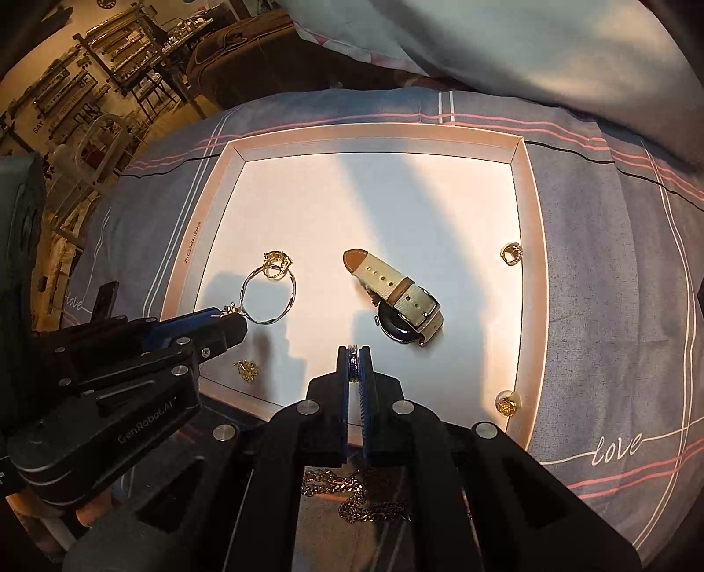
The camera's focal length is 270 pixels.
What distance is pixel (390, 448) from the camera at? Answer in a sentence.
Looking through the camera, pixel (390, 448) is about 6.7 cm away.
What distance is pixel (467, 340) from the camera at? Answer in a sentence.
Looking through the camera, pixel (467, 340) is about 17.4 cm away.
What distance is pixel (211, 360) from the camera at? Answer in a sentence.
Looking through the camera, pixel (211, 360) is about 21.3 cm away.
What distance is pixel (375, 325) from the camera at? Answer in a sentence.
Looking through the camera, pixel (375, 325) is about 19.1 cm away.
